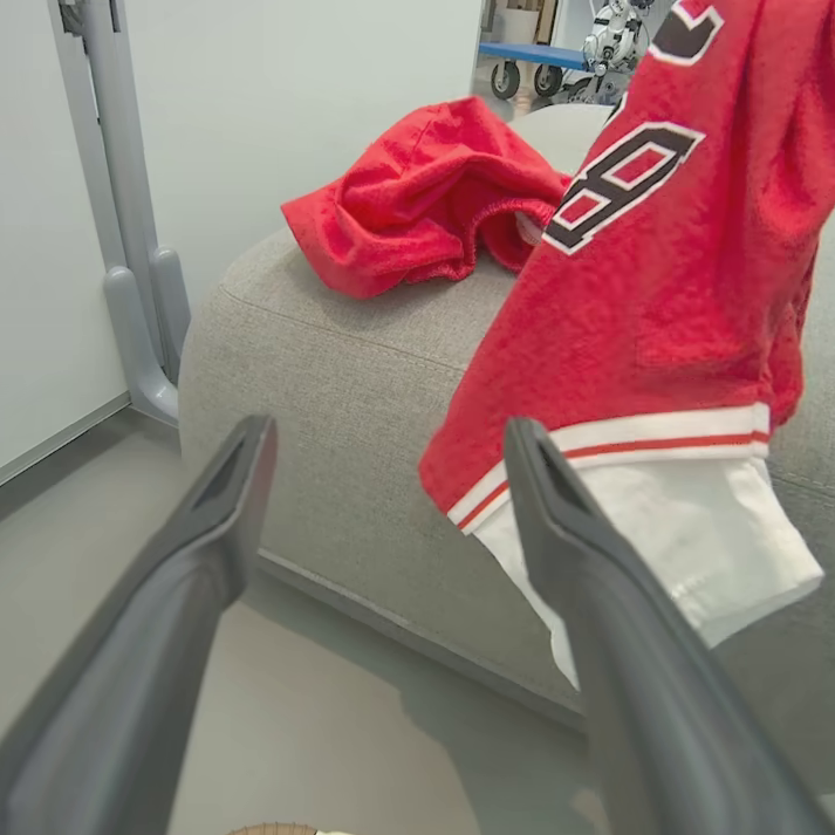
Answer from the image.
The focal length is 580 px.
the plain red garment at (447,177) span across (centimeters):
10
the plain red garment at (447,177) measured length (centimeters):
16
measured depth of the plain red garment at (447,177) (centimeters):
34
